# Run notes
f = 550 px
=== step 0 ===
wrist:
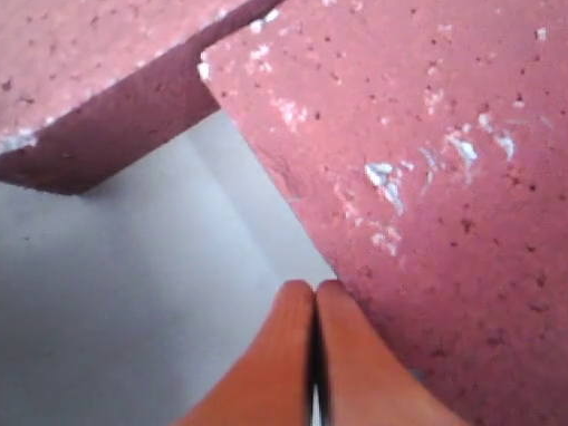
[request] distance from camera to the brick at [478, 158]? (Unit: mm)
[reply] 110mm.
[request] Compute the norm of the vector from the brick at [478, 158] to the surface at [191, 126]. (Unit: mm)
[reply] About 86mm, straight-line.
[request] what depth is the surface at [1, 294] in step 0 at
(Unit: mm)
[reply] 164mm or so.
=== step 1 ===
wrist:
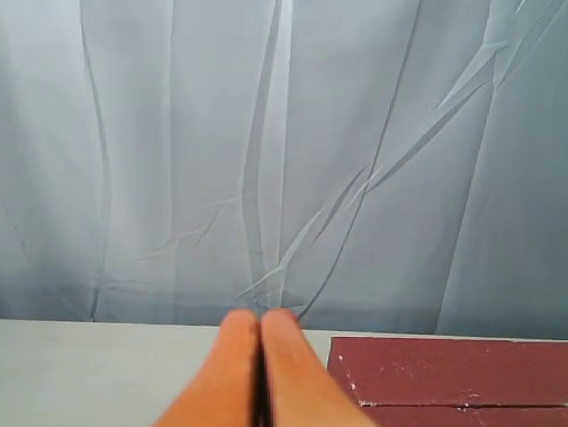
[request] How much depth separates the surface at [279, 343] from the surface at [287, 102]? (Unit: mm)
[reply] by 608mm
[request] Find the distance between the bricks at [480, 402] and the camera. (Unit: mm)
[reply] Maybe 600mm.
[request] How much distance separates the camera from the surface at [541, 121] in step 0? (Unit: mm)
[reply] About 110mm from the camera.
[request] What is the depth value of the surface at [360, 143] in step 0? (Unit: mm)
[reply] Depth: 111mm.
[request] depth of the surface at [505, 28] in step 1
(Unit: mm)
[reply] 713mm from the camera.
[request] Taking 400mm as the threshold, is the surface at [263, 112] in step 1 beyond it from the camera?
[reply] yes
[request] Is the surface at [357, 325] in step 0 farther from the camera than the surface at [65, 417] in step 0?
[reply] no
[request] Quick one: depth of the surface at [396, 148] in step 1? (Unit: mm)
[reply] About 758mm.
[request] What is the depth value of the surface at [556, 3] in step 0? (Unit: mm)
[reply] It's roughly 113mm from the lens.
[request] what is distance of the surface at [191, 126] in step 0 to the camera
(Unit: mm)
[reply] Maybe 162mm.
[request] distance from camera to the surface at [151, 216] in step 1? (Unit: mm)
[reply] It's 743mm away.
